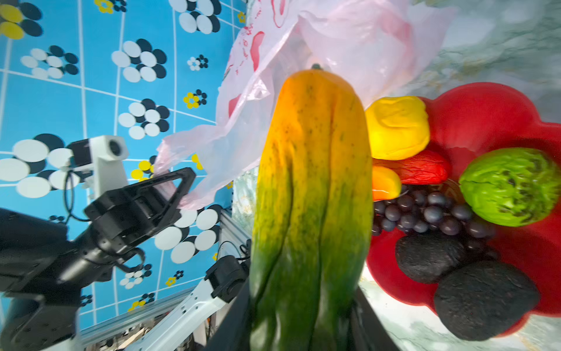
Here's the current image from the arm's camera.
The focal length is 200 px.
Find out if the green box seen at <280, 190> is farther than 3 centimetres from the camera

Not in the image.

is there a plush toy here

No.

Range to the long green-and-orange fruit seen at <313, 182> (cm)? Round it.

6

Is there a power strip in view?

No.

